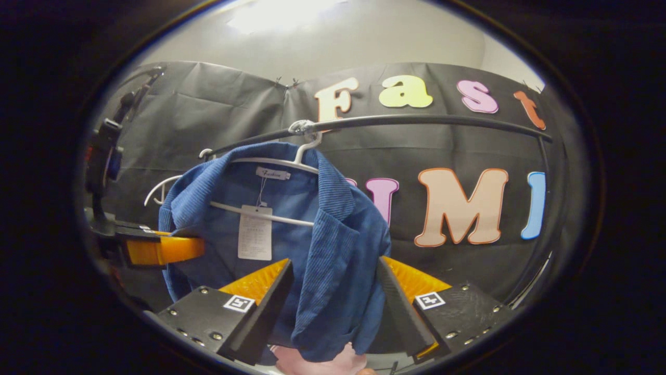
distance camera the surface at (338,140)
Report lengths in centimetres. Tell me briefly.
The surface at (338,140) is at a depth of 68.1 centimetres.

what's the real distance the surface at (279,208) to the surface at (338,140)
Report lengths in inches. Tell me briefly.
distance from the surface at (279,208) to the surface at (338,140) is roughly 21.1 inches

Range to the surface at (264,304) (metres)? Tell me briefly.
The camera sees the surface at (264,304) at a depth of 0.066 metres.

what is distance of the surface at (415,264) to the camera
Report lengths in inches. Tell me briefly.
From the viewpoint of this photo, the surface at (415,264) is 18.7 inches away.

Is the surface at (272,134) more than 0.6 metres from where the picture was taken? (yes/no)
no

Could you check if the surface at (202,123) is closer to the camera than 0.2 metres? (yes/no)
no

